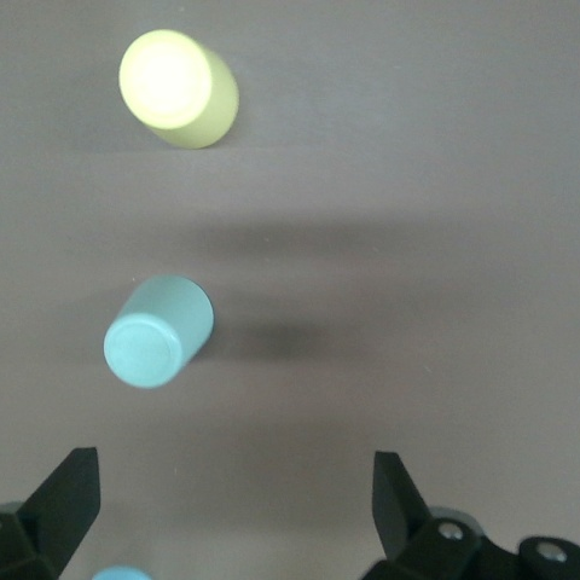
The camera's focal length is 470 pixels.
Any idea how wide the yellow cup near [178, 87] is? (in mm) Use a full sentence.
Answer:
The estimated width of the yellow cup near [178, 87] is 57 mm.
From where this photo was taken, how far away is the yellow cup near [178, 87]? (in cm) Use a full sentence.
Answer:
The z-distance from the camera to the yellow cup near [178, 87] is 27.8 cm.
